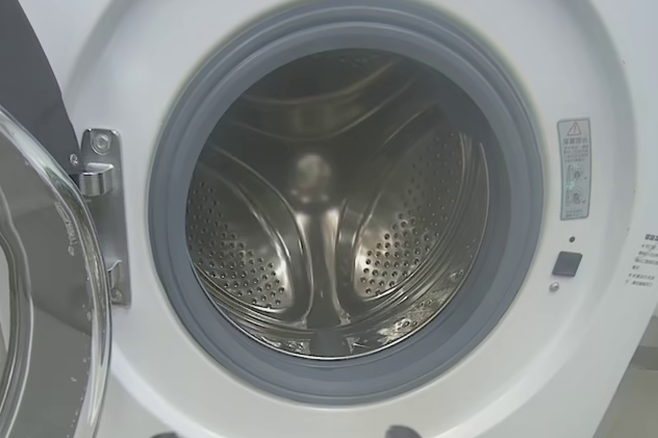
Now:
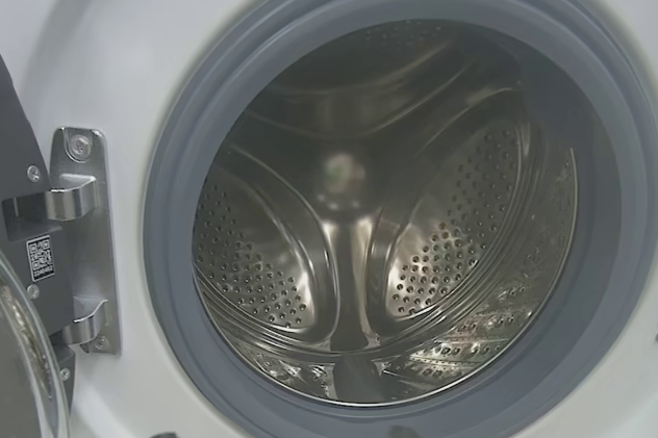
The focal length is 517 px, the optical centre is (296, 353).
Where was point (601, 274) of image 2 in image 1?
[503, 237]
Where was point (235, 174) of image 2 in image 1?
[220, 172]
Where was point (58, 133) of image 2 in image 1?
[86, 133]
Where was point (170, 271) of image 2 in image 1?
[169, 237]
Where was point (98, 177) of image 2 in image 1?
[115, 165]
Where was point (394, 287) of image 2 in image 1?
[360, 271]
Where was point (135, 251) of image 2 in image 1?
[143, 222]
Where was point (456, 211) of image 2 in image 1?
[412, 203]
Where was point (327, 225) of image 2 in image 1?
[300, 216]
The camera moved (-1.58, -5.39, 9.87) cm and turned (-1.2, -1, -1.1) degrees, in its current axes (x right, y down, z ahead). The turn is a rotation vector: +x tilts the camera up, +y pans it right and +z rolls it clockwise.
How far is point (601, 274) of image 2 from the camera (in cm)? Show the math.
In image 1: (503, 237)
Lens distortion: small
Corrected for the turn = (503, 237) rotated by (1.2, 1, 1.1) degrees = (517, 229)
Disparity in x = 517 - 601 = -84 px
Pixels from centre = 517 - 296 = 221 px
Depth = (focal length * move right - pixels from centre * move ahead) / disparity = (517 * (-1.58) - 221 * 9.87) / (-84) = (-816.86 - 2181.27) / (-84) = -2998.13 / (-84) = 35.7 cm
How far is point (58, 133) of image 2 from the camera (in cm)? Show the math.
In image 1: (86, 133)
Lens distortion: small
Corrected for the turn = (86, 133) rotated by (1.2, 1, 1.1) degrees = (99, 118)
Disparity in x = 99 - 58 = 41 px
Pixels from centre = 99 - 296 = -197 px
Depth = (focal length * move right - pixels from centre * move ahead) / disparity = (517 * (-1.58) - (-197) * 9.87) / 41 = (-816.86 - (-1944.39)) / 41 = 1127.53 / 41 = 27.5 cm
